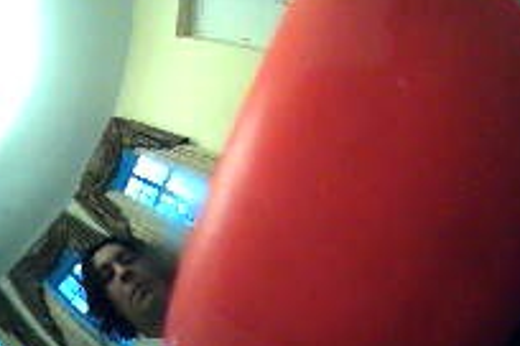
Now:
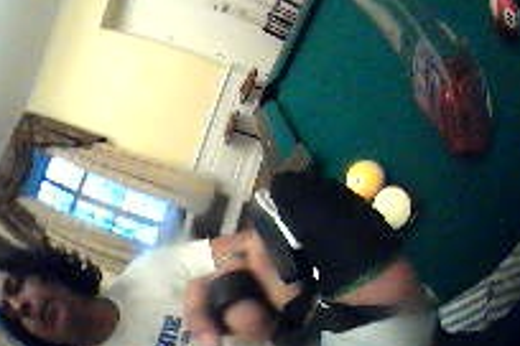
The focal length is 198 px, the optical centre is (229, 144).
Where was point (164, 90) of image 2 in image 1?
[243, 92]
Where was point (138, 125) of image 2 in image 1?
[220, 127]
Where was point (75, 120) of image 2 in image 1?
[158, 124]
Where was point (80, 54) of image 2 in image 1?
[159, 63]
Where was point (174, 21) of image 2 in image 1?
[246, 22]
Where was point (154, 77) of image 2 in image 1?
[232, 80]
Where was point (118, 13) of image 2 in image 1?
[191, 22]
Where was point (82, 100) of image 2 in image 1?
[166, 105]
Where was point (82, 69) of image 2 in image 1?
[163, 77]
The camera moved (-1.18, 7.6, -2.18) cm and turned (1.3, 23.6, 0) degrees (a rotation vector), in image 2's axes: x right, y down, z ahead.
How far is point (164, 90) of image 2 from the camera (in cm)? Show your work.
Match in image 1: (243, 92)
Lens distortion: small
Corrected for the turn = (243, 92) rotated by (-1.3, -23.6, 0) degrees = (159, 94)
Disparity in x = 159 - 164 = -5 px, too small to triangulate
Estimated depth ≈ 261.5 cm
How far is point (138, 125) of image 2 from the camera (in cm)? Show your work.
Match in image 1: (220, 127)
Lens distortion: small
Corrected for the turn = (220, 127) rotated by (-1.3, -23.6, 0) degrees = (132, 130)
Disparity in x = 132 - 138 = -6 px, too small to triangulate
Estimated depth ≈ 260.3 cm
